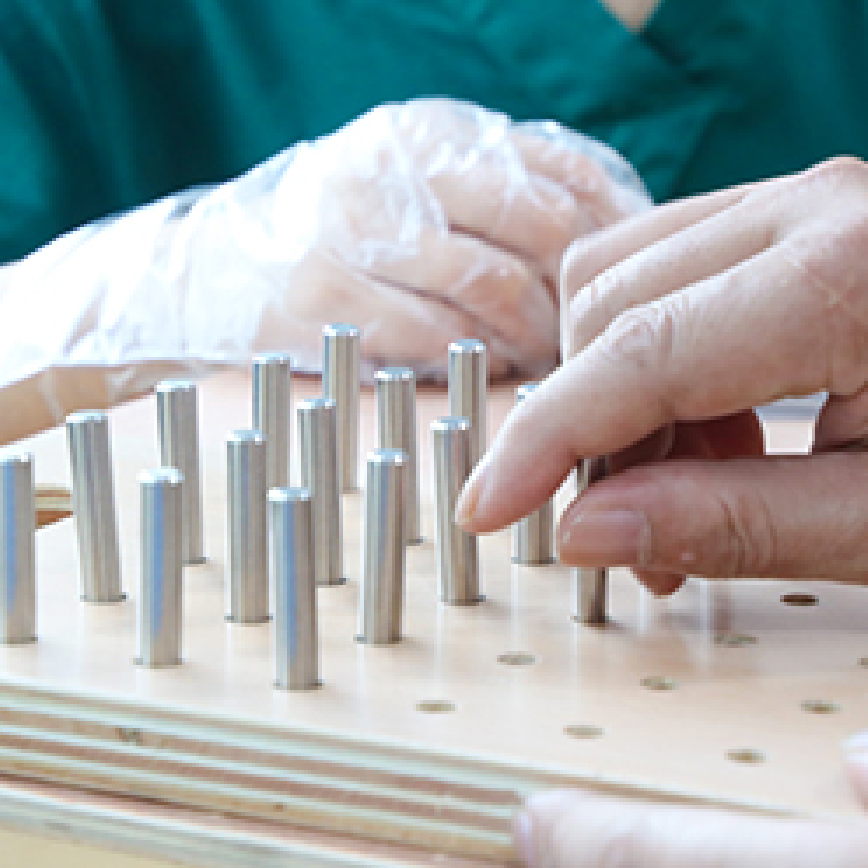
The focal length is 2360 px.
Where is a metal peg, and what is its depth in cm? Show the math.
Position in the image: (292, 589)
Opposite edges: (288, 488), (299, 687)
Apparent size = √((299 − 288)² + (687 − 488)²) = 199 px
Actual size ≈ 3.4 cm
Distance = focal length × actual size ÷ apparent size = 2360 × 3.4 ÷ 199 = 40.3 cm
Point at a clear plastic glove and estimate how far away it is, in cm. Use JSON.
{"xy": [320, 260], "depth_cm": 62.3}
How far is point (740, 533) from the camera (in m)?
0.423
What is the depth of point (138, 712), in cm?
39.8
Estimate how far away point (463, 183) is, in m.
0.629
